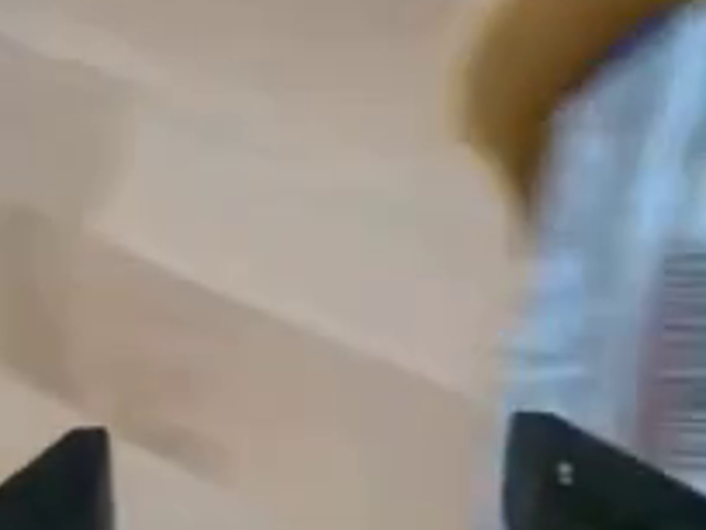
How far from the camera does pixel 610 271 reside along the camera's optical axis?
0.187 m

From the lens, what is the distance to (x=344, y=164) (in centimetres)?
29.5

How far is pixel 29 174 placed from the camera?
333 mm

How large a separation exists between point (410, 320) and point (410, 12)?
0.081 m

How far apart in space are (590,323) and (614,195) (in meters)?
0.021

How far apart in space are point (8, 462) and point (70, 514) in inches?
9.77

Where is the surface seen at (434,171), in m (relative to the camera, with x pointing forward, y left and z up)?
(0.285, -0.019, 0.023)

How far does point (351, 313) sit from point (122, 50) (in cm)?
11.1

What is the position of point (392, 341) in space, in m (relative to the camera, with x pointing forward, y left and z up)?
(0.279, -0.009, -0.019)

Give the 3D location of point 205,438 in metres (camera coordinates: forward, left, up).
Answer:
(0.292, 0.039, -0.046)

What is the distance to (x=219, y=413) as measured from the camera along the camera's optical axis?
293 millimetres

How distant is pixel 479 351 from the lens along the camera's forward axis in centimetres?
27.1

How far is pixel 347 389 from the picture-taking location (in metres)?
0.281

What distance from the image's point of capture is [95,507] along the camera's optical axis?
8.8 cm

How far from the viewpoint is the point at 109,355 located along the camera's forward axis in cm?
30.9

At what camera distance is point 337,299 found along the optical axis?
28.7 cm

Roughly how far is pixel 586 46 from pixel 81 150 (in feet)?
0.553
